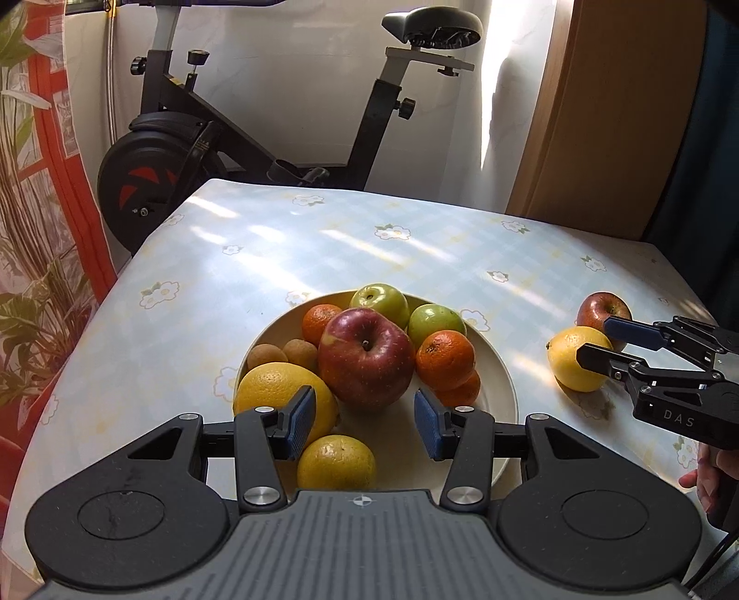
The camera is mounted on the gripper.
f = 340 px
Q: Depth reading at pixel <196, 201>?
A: approx. 44.8 centimeters
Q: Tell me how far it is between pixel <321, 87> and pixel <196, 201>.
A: approx. 67.2 centimeters
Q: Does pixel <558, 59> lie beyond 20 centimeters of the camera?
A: yes
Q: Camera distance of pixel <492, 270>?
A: approx. 37.9 centimeters
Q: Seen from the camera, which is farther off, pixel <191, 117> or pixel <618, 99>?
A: pixel <191, 117>
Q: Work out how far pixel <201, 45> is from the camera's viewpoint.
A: approx. 73.6 centimeters
